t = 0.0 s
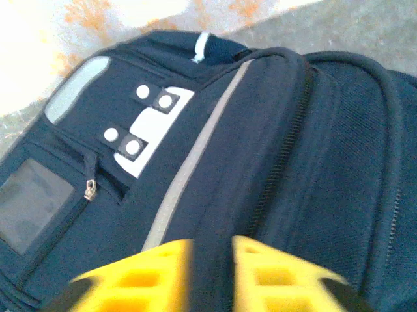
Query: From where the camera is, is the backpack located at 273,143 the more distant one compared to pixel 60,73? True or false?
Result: False.
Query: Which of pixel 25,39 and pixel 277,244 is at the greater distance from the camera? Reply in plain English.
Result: Of pixel 25,39 and pixel 277,244, the one with the larger depth is pixel 25,39.
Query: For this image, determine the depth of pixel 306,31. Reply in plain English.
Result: From the viewpoint of this photo, pixel 306,31 is 37.5 centimeters away.
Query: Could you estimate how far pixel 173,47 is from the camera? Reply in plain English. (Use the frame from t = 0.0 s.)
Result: The distance from the camera to pixel 173,47 is 32.1 centimeters.
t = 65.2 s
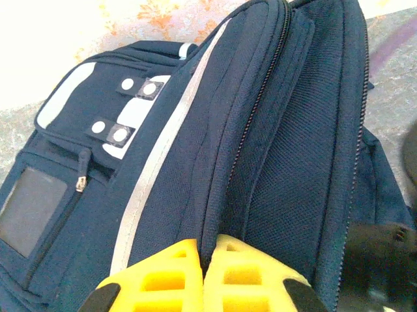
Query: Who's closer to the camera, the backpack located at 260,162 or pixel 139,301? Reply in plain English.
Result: Between pixel 139,301 and the backpack located at 260,162, the nearer to the camera turns out to be pixel 139,301.
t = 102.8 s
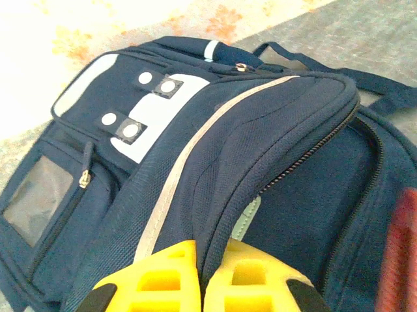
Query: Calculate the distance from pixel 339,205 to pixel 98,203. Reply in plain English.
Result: The distance of pixel 339,205 from pixel 98,203 is about 20.5 centimeters.
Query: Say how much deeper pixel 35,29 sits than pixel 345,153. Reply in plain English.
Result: The range offset of pixel 35,29 beyond pixel 345,153 is 12.6 centimeters.
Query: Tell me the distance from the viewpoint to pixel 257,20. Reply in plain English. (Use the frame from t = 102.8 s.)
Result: By my estimate, pixel 257,20 is 40.4 centimeters from the camera.
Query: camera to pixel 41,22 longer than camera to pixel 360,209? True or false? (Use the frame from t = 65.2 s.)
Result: True.
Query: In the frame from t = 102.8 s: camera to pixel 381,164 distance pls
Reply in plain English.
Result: The distance between the lens and pixel 381,164 is 18.7 centimeters.
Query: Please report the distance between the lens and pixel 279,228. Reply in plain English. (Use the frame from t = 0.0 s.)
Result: Measured from the camera, pixel 279,228 is 10.1 centimeters away.
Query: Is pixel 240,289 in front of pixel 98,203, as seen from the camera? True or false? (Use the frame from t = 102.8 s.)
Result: True.
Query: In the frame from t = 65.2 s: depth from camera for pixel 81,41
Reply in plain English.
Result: The camera sees pixel 81,41 at a depth of 38.0 centimeters.
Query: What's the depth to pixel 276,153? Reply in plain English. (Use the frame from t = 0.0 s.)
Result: The estimated depth of pixel 276,153 from the camera is 11.1 centimeters.
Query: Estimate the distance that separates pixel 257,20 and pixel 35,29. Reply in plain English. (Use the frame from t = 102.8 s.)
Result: Straight-line distance, pixel 257,20 to pixel 35,29: 31.5 centimeters.
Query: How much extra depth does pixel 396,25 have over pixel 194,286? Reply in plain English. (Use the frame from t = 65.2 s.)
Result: The depth of pixel 396,25 minus the depth of pixel 194,286 comes out to 35.7 centimeters.
